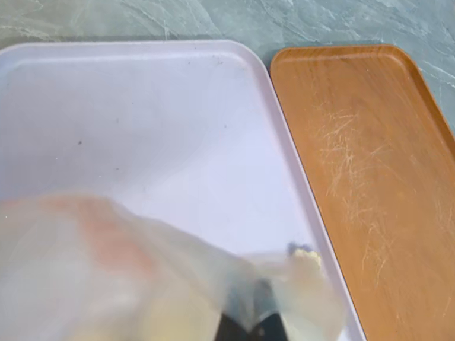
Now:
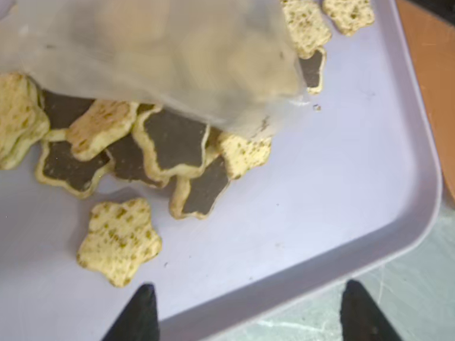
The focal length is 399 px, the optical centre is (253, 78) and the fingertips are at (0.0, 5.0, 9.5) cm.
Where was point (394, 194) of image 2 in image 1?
out of view
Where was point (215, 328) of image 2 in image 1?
out of view
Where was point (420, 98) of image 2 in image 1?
[365, 339]
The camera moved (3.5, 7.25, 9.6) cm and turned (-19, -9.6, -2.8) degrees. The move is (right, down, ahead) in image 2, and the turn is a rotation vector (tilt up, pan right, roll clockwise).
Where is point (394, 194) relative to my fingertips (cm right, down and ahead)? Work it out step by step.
In image 1: out of view, so can't triangulate
Depth ≈ 20.9 cm
Right of the camera ≈ 7.4 cm
Down from the camera ≈ 5.7 cm
Offset = (right, down, depth) − fingertips = (7.4, 5.7, 20.9) − (0.0, 5.0, 9.5) = (7.4, 0.7, 11.4) cm
Between the fingers? no
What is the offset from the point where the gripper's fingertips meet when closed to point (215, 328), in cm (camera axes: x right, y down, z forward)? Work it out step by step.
In image 1: out of view, so can't triangulate
Depth ≈ 15.9 cm
Right of the camera ≈ -1.5 cm
Down from the camera ≈ 9.4 cm
Offset = (right, down, depth) − fingertips = (-1.5, 9.4, 15.9) − (0.0, 5.0, 9.5) = (-1.5, 4.4, 6.4) cm
Between the fingers? no
